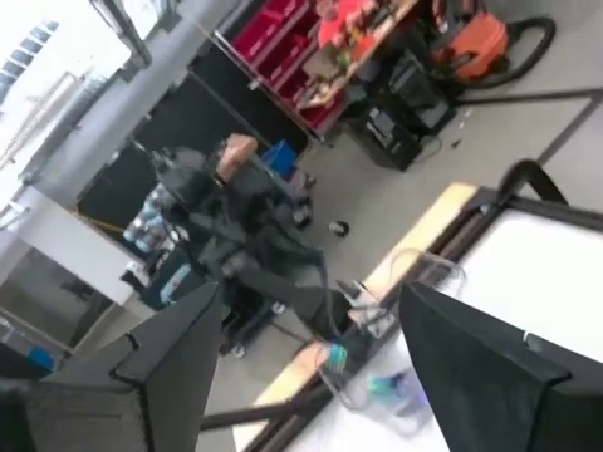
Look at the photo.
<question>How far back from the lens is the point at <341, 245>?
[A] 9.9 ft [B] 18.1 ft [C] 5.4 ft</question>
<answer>A</answer>
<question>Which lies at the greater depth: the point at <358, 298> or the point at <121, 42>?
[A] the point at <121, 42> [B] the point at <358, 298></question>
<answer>A</answer>
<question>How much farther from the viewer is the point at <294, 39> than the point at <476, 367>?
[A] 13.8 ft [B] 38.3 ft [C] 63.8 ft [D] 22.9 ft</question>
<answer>A</answer>
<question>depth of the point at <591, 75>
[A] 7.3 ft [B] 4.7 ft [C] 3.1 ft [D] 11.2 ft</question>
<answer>A</answer>
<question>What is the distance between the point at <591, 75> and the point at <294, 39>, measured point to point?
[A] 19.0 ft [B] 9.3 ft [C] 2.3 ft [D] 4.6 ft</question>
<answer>B</answer>
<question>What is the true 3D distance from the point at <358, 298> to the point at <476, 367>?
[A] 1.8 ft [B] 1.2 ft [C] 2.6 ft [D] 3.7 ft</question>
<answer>C</answer>
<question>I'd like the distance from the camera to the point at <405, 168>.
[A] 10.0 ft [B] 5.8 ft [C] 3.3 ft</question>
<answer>A</answer>
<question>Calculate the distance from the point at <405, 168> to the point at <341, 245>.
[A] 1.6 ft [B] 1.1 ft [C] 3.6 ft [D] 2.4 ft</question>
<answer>D</answer>
